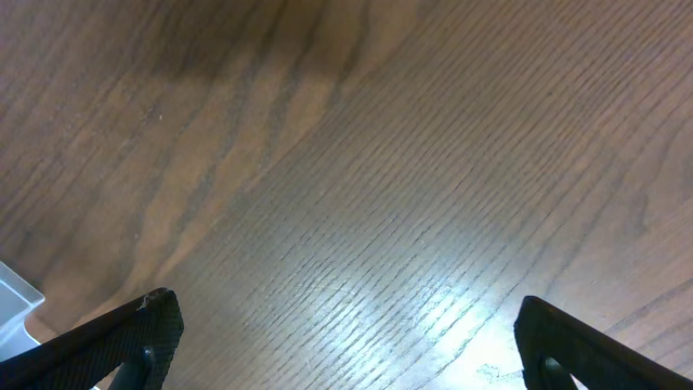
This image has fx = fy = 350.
- How far are the spot at pixel (646,174) and the spot at pixel (287,182) from each other? (in centimeters)
- 20.3 centimeters
- What's the distance to the spot at pixel (287,182) from the camera position? (in centimeters)
- 19.6 centimeters
- Report the depth value at the spot at pixel (659,109). (in centimeters)
- 19.0 centimeters
- Range to the spot at pixel (613,330)? (in centimeters)
- 21.7 centimeters
- The spot at pixel (613,330) from the spot at pixel (654,333), distance? (in centimeters)
- 2.6 centimeters
